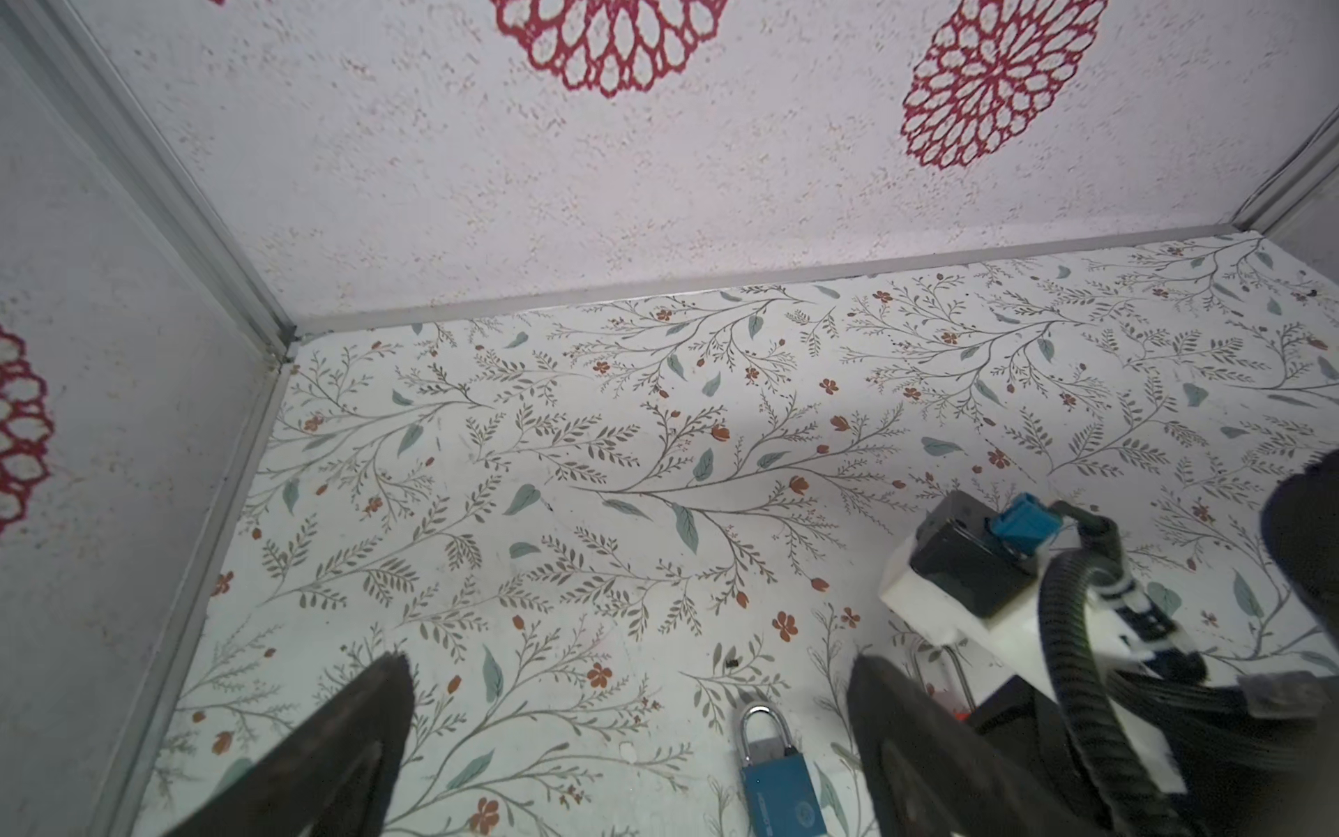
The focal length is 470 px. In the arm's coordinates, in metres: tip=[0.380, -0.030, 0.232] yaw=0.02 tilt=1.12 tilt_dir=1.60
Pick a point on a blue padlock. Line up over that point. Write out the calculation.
Blue padlock: pixel (778, 789)
Spot straight below the gripper: (631, 762)
Gap right in the picture ≈ 0.081 m
Gap up in the picture ≈ -0.014 m
Picture right, in the arm's axes = (cos(yaw), sin(yaw)) = (cos(0.02), sin(0.02)) = (1.000, 0.020)
Picture up, in the arm's axes = (-sin(yaw), cos(yaw)) = (-0.020, 1.000)
Move = gap right × picture right + gap up × picture up = 0.081 × (1.000, 0.020) + (-0.014) × (-0.020, 1.000) = (0.081, -0.012) m
Target = tip + move = (0.380, -0.030) + (0.081, -0.012) = (0.461, -0.042) m
Distance to move = √(0.081² + (-0.012)²) = 0.082 m
Lined up already (within 0.02 m)? 0.082 ≥ 0.02, so no
